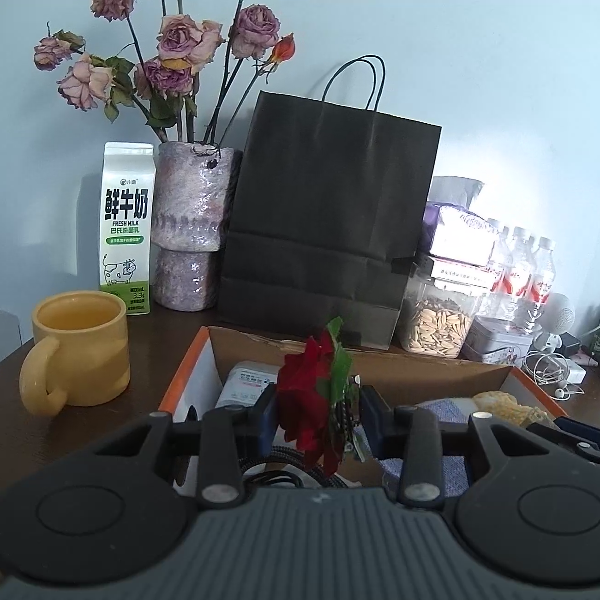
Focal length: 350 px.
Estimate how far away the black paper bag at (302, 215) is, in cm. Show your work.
Actual size ≈ 25.1 cm
Edge pixels: (233, 201), (417, 240)
Size in pixels = √((417 - 233)² + (240 - 201)²) = 188 px
Distance = focal length × actual size / size in pixels = 350 × 25.1 / 188 = 46.7 cm
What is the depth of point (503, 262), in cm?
55.0
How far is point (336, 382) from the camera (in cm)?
13.6
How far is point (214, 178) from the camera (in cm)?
41.9
